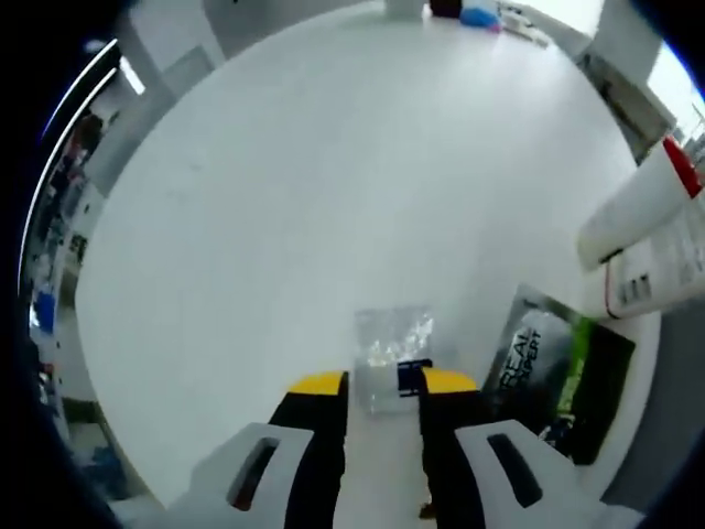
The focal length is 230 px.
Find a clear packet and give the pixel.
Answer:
(391,344)

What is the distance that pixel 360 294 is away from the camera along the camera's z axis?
5.84 inches

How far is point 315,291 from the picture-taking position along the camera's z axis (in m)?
0.152

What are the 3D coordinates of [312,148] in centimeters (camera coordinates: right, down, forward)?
(-5.8, -11.6, 19.3)

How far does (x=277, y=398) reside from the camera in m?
0.132

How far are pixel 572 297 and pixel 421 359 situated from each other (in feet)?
0.418

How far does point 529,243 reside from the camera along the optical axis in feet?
0.481

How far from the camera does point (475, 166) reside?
171 mm

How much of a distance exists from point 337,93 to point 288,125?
7.6cm

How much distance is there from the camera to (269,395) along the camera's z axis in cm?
13.3

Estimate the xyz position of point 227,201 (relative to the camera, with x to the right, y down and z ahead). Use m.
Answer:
(-0.142, -0.068, 0.187)

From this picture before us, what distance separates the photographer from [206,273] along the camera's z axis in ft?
0.544

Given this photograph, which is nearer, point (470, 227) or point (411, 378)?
point (411, 378)

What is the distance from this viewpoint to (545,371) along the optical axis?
0.117 meters

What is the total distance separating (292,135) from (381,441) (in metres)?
0.278

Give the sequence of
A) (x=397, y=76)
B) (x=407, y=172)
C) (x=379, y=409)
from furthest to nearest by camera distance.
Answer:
1. (x=397, y=76)
2. (x=407, y=172)
3. (x=379, y=409)

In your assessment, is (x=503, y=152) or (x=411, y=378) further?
(x=503, y=152)

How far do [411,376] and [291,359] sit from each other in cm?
7.8
